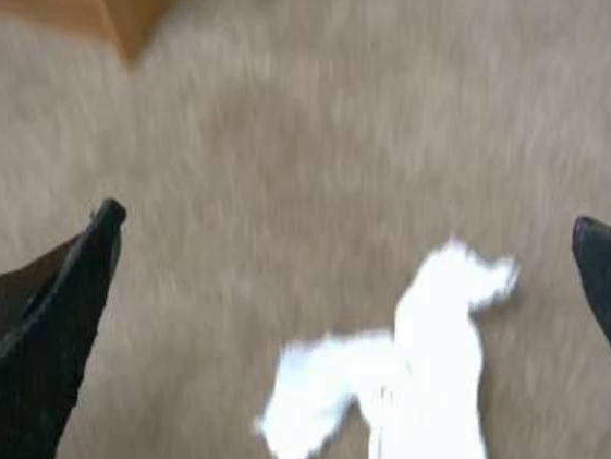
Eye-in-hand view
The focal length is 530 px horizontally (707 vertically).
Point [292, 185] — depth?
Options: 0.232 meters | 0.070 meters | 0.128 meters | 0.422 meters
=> 0.422 meters
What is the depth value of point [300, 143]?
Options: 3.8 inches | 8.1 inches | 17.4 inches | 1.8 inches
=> 17.4 inches
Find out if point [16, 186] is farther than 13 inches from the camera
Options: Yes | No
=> Yes
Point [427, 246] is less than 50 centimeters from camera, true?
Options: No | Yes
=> Yes
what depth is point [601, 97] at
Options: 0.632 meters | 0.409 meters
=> 0.409 meters
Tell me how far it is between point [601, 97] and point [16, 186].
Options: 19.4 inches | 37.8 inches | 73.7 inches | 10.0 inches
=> 19.4 inches
